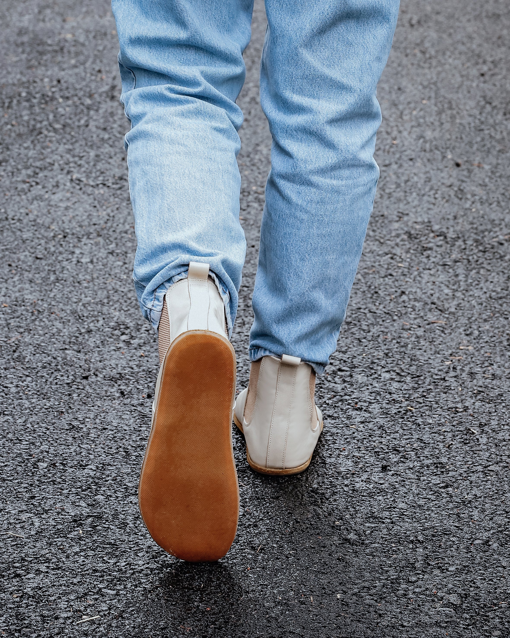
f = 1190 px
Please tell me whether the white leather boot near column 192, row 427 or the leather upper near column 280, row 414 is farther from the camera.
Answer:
I think the leather upper.
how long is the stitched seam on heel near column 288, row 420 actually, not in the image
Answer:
0.12 m or so.
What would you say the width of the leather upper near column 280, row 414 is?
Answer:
0.11 m
